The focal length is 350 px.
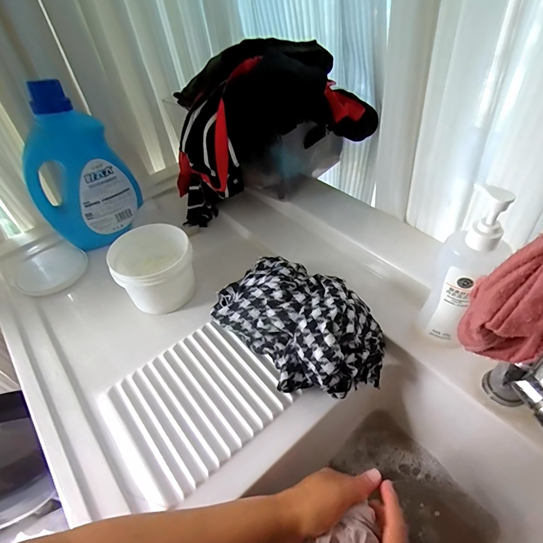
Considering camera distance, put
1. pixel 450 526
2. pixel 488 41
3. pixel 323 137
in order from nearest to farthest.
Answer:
pixel 488 41 → pixel 450 526 → pixel 323 137

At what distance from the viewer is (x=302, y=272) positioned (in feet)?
1.76

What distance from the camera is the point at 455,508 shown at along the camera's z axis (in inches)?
18.93

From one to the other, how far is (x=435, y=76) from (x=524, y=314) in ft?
1.06

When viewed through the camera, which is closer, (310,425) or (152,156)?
(310,425)

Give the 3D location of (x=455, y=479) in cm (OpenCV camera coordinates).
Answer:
(26.1, 29.5, 50.1)

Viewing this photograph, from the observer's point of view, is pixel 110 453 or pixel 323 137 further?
pixel 323 137

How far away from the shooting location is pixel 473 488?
19.20 inches

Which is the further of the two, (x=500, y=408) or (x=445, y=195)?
(x=445, y=195)

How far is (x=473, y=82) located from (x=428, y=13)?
0.304ft

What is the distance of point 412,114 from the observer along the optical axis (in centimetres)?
47.7

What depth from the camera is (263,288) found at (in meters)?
0.48

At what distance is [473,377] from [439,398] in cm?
5.8

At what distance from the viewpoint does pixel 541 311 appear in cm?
24.5

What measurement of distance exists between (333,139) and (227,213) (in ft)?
0.87

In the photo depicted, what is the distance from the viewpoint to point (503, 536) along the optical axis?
449 millimetres

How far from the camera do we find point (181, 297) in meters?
0.56

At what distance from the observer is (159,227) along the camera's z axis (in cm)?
58.2

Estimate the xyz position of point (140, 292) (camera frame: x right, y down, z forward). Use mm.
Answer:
(-192, 30, 517)

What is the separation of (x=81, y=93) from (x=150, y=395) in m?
0.54

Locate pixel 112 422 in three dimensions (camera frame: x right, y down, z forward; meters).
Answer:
(-0.220, 0.210, 0.489)

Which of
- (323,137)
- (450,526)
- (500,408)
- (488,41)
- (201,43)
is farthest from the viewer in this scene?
(201,43)

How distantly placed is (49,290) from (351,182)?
0.61 metres
